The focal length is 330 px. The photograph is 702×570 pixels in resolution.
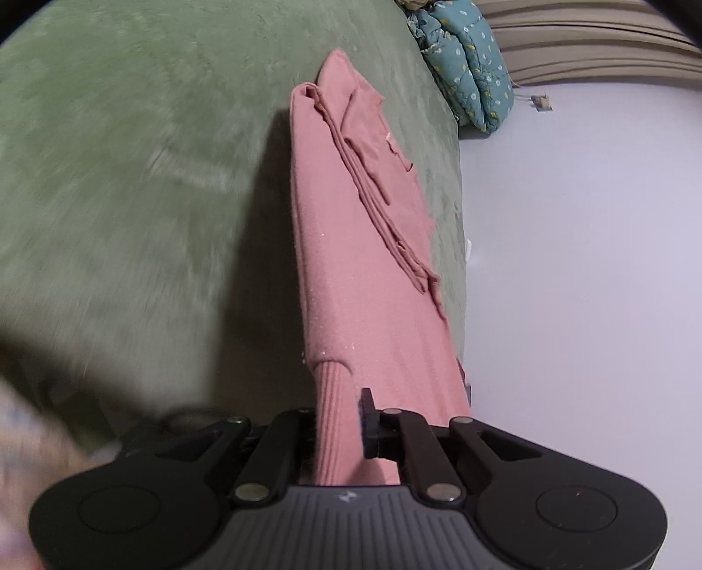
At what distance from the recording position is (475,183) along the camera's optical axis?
124.4 cm

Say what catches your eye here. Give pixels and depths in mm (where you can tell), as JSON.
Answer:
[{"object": "ribbed cuff", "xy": [335, 420]}, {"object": "teal quilt", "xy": [469, 62], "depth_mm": 1017}, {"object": "green blanket", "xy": [132, 152], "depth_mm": 179}, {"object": "pink sweater", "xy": [363, 271]}]

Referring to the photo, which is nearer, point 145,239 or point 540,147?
point 145,239

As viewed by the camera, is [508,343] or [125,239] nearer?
[125,239]

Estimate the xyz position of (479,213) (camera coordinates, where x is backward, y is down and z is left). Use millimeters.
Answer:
(-1177, -405, -522)

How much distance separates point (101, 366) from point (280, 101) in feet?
1.065

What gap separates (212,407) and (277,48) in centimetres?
41.1

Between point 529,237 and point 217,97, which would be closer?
point 217,97

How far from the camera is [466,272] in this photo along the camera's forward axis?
1.116 meters

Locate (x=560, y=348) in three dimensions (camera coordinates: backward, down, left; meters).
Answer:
(-0.850, 0.100, -0.653)

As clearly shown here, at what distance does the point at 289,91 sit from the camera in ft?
1.054

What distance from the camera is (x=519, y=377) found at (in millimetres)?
888

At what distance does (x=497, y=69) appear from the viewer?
3.578ft

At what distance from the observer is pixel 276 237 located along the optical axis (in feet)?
1.048

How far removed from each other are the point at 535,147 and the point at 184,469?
161.6 cm

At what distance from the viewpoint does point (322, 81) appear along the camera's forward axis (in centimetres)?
34.9

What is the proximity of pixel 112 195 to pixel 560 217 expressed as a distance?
1.288 metres

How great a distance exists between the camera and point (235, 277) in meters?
0.277
